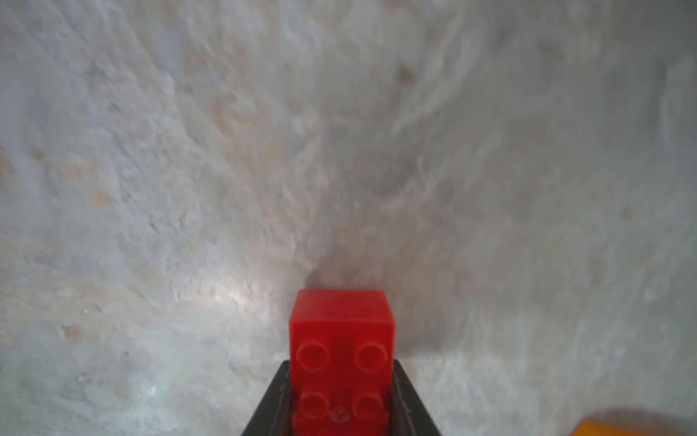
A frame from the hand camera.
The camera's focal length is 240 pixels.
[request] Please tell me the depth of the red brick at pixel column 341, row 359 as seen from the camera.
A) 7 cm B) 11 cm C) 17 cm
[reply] A
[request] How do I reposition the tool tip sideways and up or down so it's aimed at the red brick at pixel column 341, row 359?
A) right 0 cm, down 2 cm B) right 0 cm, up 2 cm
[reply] B
